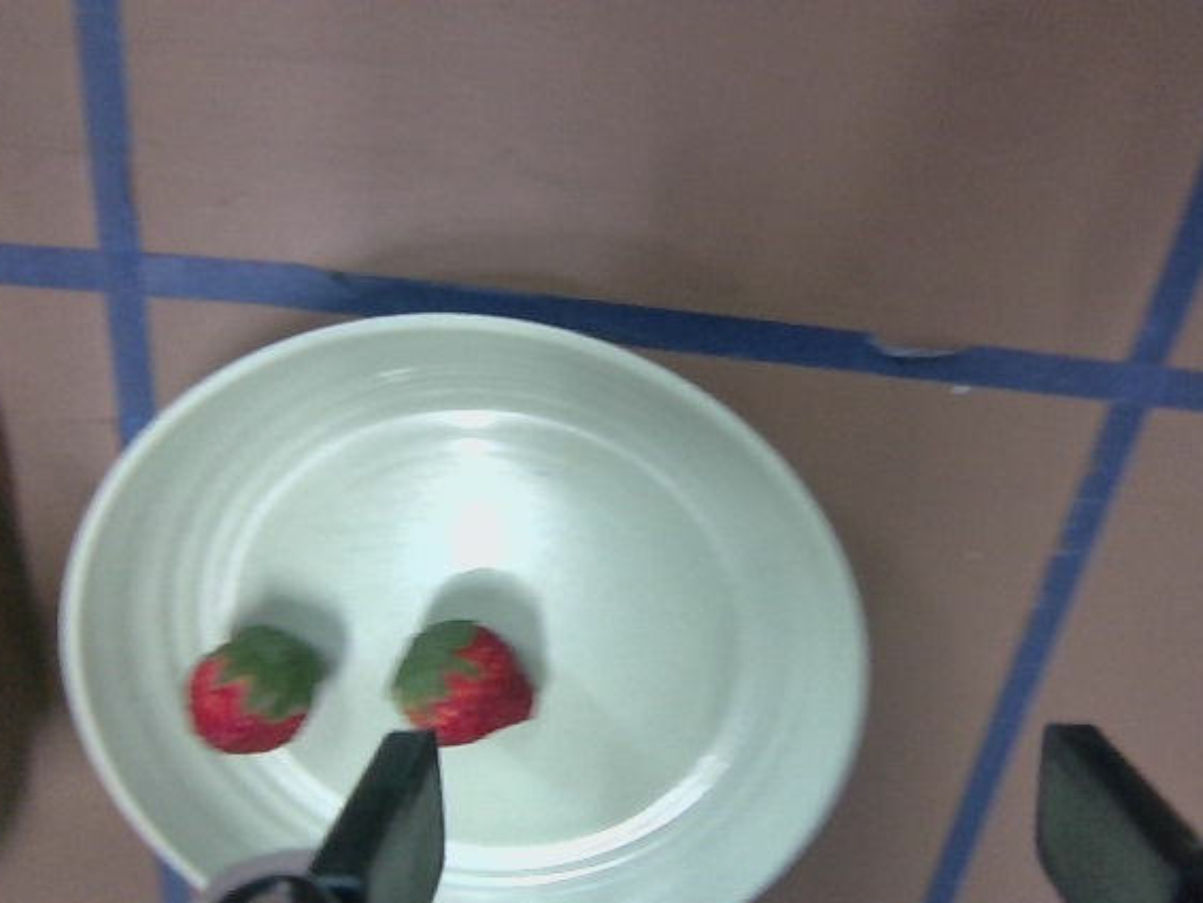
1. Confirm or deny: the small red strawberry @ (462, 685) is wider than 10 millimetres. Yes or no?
Yes
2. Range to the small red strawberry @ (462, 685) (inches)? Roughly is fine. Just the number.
10
